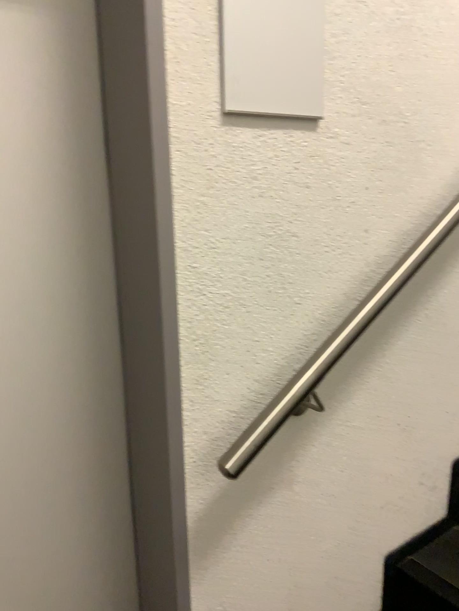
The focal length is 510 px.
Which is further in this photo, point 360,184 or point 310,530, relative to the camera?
point 310,530

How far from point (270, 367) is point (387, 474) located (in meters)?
0.53

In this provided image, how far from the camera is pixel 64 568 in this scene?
3.02ft

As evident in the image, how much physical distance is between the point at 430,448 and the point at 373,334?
1.24 feet

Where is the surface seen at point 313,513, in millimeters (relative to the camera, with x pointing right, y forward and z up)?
(184, 1109, -466)

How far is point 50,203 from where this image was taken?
80cm

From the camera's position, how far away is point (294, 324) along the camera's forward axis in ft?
3.15

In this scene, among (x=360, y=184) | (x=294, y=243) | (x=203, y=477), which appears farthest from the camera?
(x=360, y=184)

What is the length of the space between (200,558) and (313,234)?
63 cm

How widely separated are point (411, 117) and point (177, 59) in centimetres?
56

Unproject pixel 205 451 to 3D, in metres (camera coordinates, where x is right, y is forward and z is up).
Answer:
(-0.04, 0.86, -0.26)

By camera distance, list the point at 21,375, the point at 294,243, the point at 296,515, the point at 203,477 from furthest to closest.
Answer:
the point at 296,515, the point at 294,243, the point at 203,477, the point at 21,375

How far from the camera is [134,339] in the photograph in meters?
0.82

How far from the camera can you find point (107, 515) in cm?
96

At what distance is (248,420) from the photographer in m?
0.89

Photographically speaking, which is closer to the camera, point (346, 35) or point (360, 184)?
point (346, 35)

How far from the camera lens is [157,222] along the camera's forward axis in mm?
749

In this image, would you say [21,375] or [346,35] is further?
[346,35]

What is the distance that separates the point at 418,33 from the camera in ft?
3.33

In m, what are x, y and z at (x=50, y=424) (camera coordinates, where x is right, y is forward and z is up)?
(-0.30, 0.86, -0.21)

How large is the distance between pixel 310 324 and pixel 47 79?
0.61 metres

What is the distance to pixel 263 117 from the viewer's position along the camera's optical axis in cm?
87

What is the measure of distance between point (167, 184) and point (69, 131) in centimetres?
19
